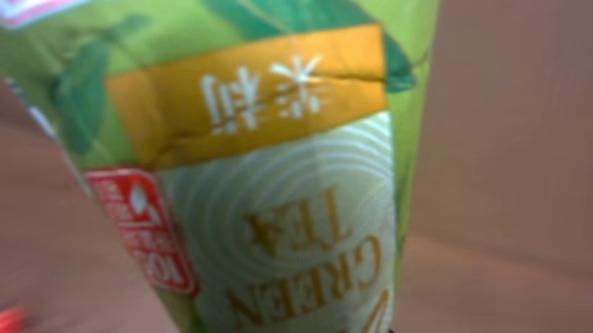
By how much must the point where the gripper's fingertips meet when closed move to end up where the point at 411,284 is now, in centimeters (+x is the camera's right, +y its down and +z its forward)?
(19.5, 16.3, 39.9)

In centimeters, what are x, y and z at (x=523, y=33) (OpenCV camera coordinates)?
(21.1, -12.1, 27.4)

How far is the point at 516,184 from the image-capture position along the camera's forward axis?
42.7 cm

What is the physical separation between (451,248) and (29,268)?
0.665m

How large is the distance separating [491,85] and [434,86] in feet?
0.188

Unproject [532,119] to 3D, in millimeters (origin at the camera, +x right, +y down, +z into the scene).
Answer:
(274, -52, 341)

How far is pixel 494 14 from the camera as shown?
266mm

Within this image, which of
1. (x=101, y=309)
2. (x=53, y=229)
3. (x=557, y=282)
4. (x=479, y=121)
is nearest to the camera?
(x=479, y=121)

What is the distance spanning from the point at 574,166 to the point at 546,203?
0.089 metres

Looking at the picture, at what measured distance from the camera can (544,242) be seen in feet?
1.720

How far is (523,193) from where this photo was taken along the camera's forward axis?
440 millimetres

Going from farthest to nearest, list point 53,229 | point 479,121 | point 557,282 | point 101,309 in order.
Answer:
point 557,282, point 53,229, point 101,309, point 479,121

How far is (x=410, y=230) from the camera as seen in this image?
1.820ft

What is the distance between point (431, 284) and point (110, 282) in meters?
0.493

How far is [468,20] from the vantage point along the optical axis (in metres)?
0.274

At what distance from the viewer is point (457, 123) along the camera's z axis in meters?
0.365

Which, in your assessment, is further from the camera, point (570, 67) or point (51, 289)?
point (51, 289)

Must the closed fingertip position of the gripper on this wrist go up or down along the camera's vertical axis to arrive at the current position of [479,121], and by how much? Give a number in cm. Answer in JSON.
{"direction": "up", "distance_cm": 8.7}

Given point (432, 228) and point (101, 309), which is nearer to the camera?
point (101, 309)

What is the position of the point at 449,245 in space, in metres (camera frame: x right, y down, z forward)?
(0.288, 0.149, 0.551)

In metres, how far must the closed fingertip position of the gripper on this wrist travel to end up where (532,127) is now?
0.386

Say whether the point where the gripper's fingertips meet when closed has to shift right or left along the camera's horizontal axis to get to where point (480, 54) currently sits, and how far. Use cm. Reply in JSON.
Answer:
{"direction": "right", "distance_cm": 18.5}

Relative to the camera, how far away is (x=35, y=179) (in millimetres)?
481

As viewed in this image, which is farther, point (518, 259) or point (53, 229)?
point (518, 259)

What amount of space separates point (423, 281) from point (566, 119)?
31.0 centimetres

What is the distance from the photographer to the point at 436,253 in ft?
1.755

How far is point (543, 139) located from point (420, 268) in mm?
273
